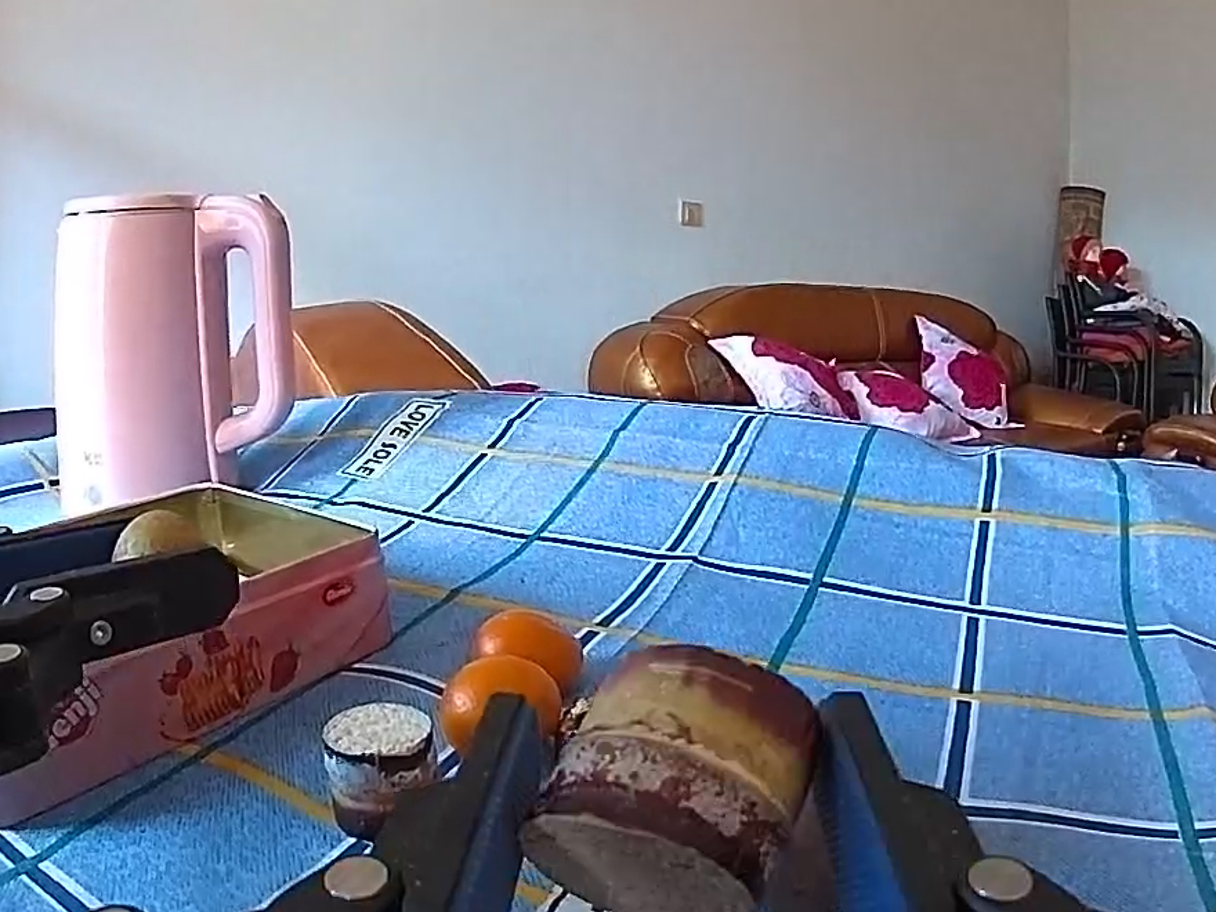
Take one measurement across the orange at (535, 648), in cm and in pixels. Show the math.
Actual size ≈ 3.9 cm
Edge pixels: (483, 624), (581, 669)
Size in pixels = √((581 - 483)² + (669 - 624)²) = 108 px
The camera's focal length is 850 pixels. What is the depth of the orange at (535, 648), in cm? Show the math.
Distance from the camera = focal length × actual size / size in pixels = 850 × 3.9 / 108 = 30.7 cm
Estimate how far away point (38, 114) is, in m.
1.67
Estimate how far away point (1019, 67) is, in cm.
374.3
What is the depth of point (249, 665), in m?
0.28
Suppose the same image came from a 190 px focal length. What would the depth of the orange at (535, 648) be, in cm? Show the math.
Distance from the camera = focal length × actual size / size in pixels = 190 × 3.9 / 108 = 6.9 cm
